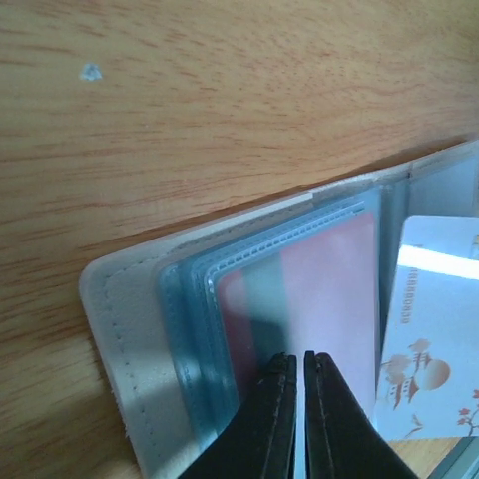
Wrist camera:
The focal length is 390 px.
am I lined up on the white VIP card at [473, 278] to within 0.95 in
no

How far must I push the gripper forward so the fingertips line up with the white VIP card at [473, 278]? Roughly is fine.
3 cm

